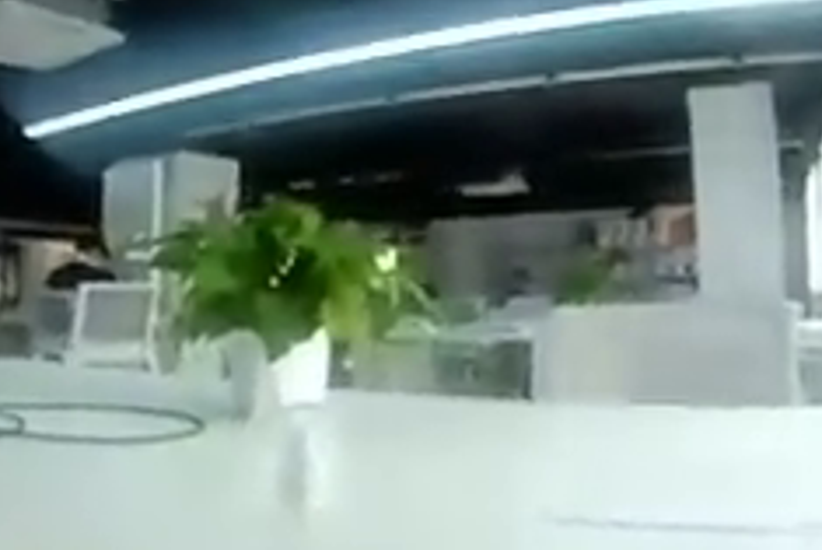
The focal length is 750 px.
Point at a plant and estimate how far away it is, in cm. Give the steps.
Position in the image: (274, 267)
Opposite edges: (179, 296), (396, 254)
Span in pixels = √((396 − 179)² + (296 − 254)²) = 221 px
Actual span ≈ 30.1 cm
Distance from the camera = focal length × actual span ÷ span in pixels = 750 × 30.1 ÷ 221 = 102.1 cm
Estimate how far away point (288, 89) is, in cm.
486.1
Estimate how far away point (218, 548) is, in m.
0.489
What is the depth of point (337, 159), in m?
5.518
